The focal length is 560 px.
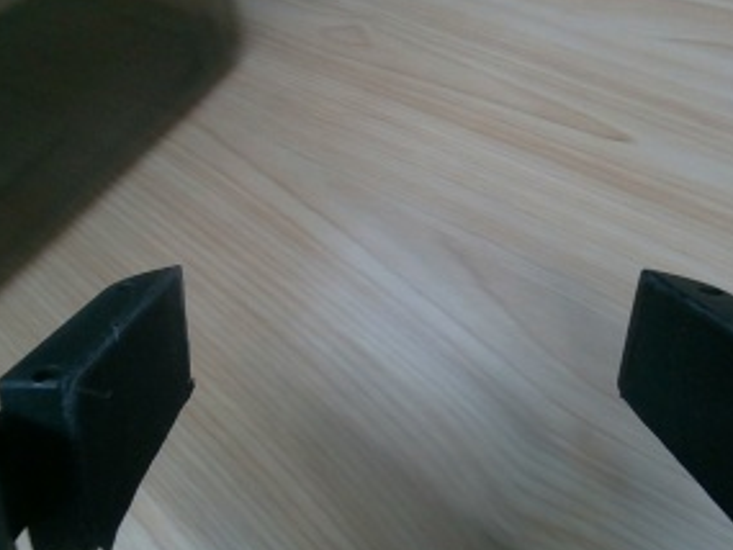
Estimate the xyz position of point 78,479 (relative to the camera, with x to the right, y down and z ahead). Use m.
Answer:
(-0.034, 0.024, 0.065)

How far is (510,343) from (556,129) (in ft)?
0.23

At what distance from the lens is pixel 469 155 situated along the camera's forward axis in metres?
0.16

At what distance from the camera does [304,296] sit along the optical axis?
14.5 cm

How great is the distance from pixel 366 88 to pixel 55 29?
5.46 inches

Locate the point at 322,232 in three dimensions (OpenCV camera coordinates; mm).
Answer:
(-12, -12, 155)

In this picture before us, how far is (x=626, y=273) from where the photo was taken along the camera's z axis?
13.9 centimetres

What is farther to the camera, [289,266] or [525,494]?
[289,266]

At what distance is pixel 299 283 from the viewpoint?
0.15 m

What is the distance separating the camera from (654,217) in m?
0.15

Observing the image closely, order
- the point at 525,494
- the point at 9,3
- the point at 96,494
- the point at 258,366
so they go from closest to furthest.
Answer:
the point at 96,494
the point at 525,494
the point at 258,366
the point at 9,3

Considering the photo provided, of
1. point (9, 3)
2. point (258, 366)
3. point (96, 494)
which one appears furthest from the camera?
point (9, 3)

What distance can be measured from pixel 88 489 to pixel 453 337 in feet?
0.29

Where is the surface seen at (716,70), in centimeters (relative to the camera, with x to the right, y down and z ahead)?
(10.6, -6.2, 17.1)

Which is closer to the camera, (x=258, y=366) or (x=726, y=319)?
(x=726, y=319)

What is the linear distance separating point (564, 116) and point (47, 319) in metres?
0.16

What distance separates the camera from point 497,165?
0.527ft

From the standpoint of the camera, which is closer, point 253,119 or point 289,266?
point 289,266

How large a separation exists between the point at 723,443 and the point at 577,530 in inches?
1.75

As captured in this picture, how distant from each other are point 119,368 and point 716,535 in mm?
112

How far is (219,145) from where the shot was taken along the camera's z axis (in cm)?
17.7

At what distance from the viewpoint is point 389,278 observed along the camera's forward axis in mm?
145

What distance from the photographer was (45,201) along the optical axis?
0.17 m
